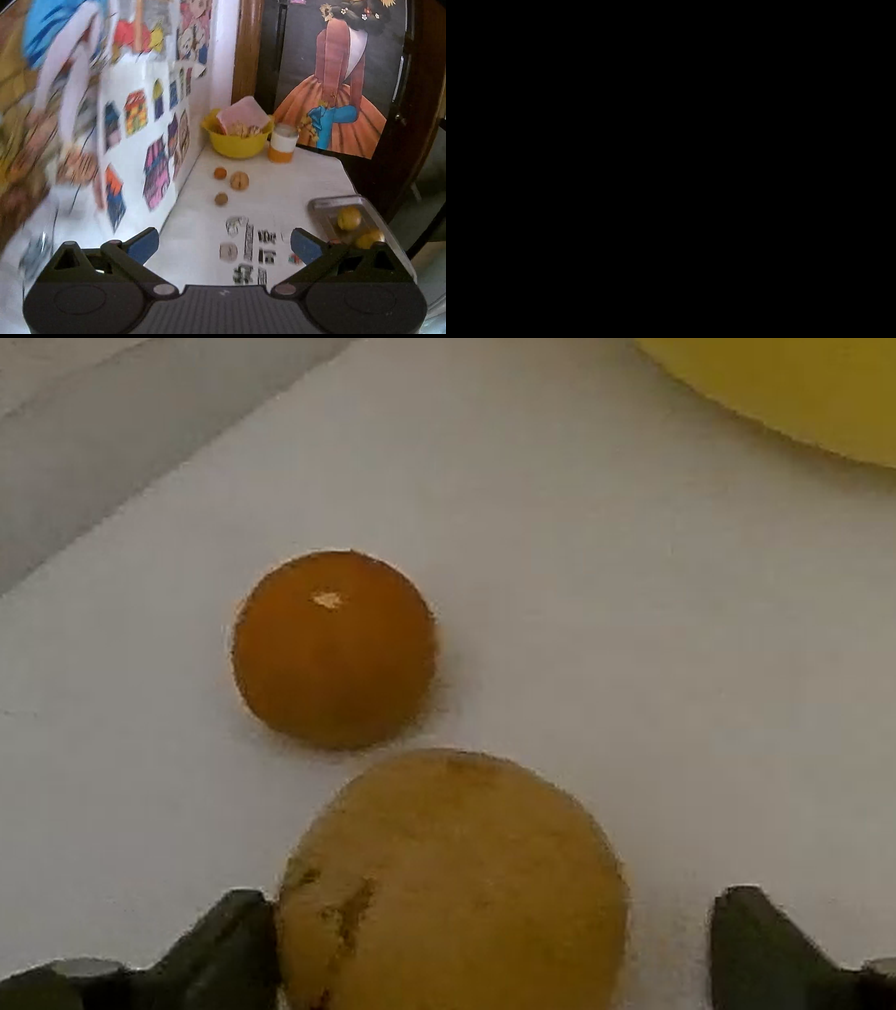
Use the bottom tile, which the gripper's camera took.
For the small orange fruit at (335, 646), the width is 0.03 m.
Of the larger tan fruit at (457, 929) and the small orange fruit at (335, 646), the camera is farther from the small orange fruit.
